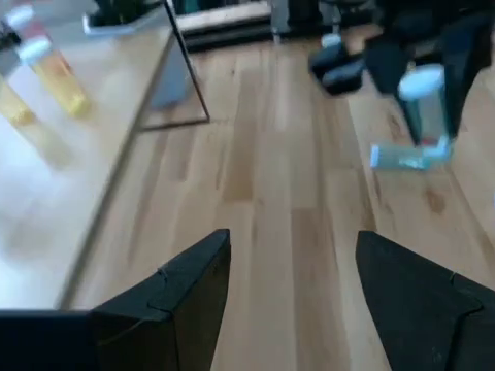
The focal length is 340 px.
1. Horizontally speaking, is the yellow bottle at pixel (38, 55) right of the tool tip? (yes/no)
No.
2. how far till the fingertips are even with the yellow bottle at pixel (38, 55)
About 18.8cm.
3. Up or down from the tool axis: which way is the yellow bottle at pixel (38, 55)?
Up.
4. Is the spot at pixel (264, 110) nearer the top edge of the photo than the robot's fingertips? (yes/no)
Yes.
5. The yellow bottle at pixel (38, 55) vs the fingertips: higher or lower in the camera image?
Higher.
